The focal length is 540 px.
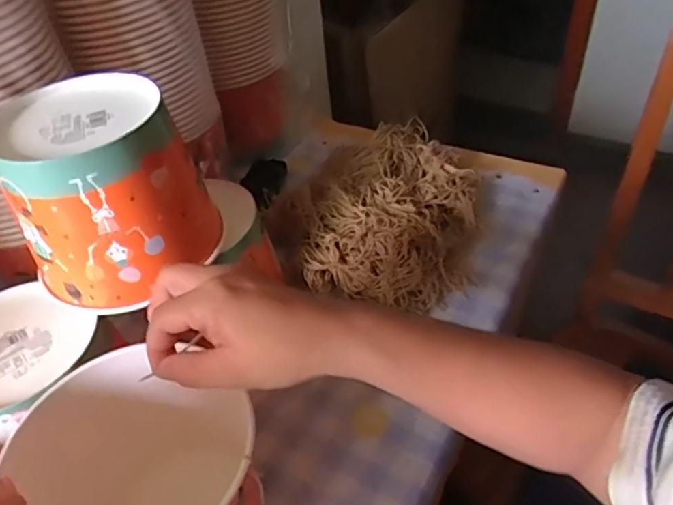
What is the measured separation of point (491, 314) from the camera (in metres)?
0.579

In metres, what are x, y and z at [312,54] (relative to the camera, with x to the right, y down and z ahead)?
(-0.053, -0.440, 1.194)

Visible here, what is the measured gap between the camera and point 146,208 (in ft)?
1.327

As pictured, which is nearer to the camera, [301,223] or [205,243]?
[205,243]

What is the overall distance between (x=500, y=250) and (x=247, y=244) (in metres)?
0.306

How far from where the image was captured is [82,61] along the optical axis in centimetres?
53.9

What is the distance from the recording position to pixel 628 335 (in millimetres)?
949

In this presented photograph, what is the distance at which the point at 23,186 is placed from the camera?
0.377 meters

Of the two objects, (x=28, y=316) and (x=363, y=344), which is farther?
(x=28, y=316)

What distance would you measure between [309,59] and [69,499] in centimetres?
100.3

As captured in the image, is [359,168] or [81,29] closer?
[81,29]

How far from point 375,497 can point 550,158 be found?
2511 mm

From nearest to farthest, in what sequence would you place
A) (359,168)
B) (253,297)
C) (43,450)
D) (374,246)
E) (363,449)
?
1. (253,297)
2. (43,450)
3. (363,449)
4. (374,246)
5. (359,168)

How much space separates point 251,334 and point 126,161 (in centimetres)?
17.3

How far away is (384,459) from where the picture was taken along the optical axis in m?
0.470

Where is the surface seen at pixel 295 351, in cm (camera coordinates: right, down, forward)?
(-2.4, 5.7, 31.1)

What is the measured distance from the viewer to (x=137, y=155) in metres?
0.393

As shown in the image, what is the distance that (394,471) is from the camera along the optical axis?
46.0 centimetres

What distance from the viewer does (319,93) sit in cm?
123.4

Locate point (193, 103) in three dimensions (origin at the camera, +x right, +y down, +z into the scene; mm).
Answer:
(-164, -172, 621)

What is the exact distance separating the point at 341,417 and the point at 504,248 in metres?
0.282

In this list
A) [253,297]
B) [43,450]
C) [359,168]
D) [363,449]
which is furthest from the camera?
[359,168]

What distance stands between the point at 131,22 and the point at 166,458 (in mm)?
416
